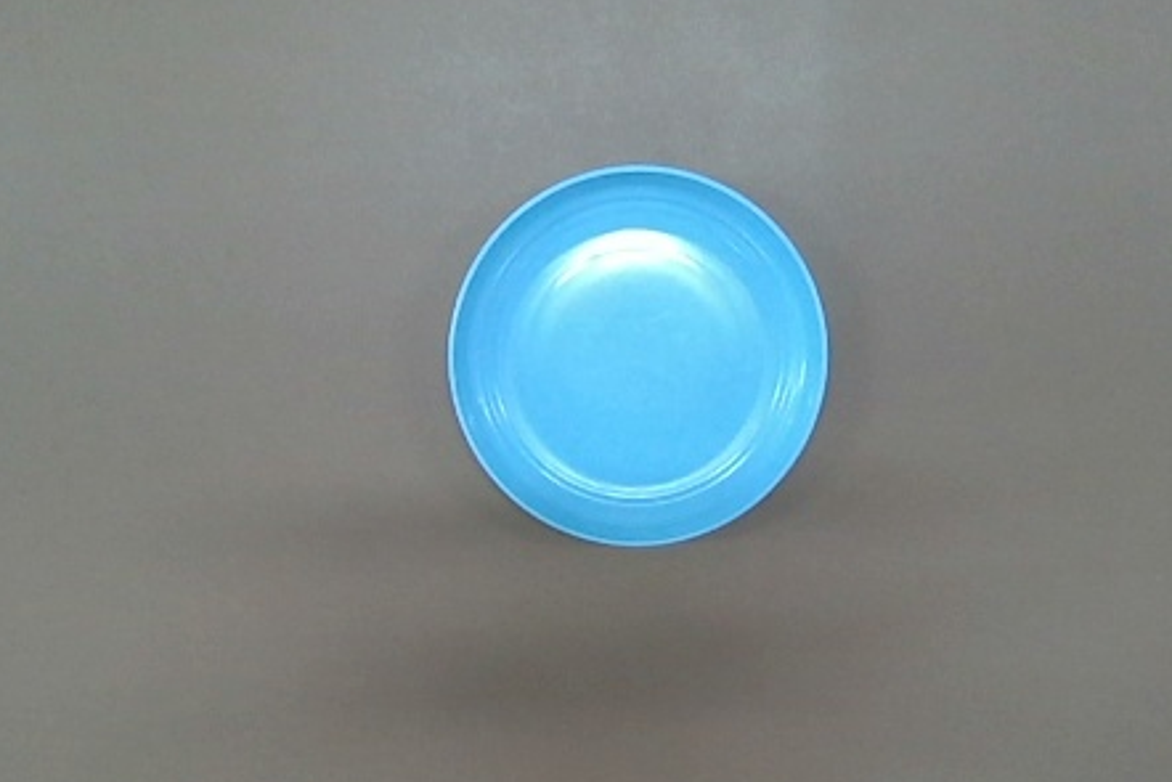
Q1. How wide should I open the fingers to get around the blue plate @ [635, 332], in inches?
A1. 7.8

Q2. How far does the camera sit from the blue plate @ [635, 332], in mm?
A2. 550

